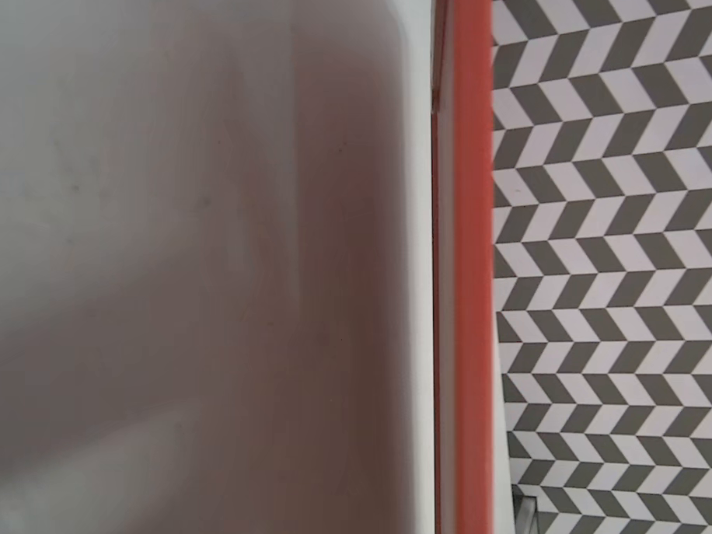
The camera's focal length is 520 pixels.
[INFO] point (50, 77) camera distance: 0.08 m
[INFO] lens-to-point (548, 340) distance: 0.43 m
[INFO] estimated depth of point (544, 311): 0.43 m
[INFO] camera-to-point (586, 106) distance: 0.38 m
